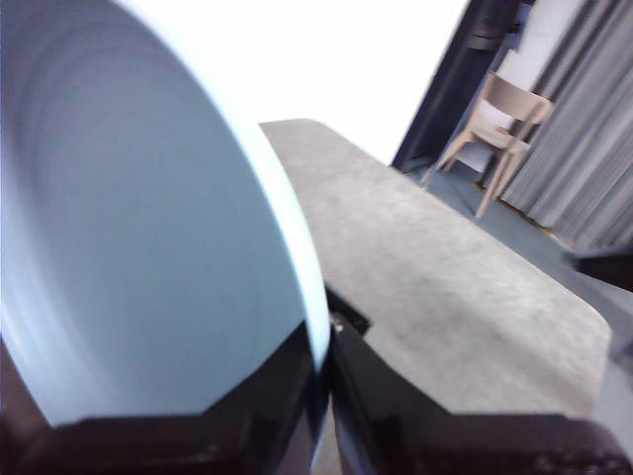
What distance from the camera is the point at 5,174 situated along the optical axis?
0.19m

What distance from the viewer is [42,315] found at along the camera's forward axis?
0.20 m

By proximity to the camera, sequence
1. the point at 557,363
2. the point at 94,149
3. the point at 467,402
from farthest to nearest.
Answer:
the point at 557,363
the point at 467,402
the point at 94,149

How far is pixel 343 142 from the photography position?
107.0 cm

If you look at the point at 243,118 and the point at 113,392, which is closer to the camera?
the point at 243,118

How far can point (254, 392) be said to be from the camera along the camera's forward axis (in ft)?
0.28

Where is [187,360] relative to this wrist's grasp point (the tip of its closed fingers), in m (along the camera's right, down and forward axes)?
(-0.053, 0.020, 0.041)

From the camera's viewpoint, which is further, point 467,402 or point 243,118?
point 467,402

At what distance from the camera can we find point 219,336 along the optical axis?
16.0cm

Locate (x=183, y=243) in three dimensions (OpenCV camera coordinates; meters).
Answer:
(-0.048, 0.002, 0.154)

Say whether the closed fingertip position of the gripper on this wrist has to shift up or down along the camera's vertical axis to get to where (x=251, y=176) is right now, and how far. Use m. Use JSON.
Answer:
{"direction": "up", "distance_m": 0.040}

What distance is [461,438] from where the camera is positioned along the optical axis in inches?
2.12

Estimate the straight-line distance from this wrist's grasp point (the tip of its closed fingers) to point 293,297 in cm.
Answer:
1.3

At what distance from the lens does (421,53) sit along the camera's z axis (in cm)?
139.9

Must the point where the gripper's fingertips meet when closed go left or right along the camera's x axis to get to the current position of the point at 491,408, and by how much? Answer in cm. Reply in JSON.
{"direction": "right", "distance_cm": 20.7}

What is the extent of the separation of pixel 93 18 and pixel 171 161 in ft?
0.15

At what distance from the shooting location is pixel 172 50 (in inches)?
3.81

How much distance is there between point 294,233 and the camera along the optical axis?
100mm

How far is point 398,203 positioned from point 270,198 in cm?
84.2

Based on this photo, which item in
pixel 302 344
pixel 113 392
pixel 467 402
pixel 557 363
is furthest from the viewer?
pixel 557 363

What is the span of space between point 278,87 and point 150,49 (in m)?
0.88

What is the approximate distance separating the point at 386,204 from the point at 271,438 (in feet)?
2.77

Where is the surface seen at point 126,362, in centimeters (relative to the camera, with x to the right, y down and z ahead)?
(-8.6, 5.4, 19.6)

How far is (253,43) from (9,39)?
29.21 inches

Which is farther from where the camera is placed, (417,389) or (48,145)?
(48,145)

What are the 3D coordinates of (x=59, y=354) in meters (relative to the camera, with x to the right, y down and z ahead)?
(-0.120, 0.053, 0.205)

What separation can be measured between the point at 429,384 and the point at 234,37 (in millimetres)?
648
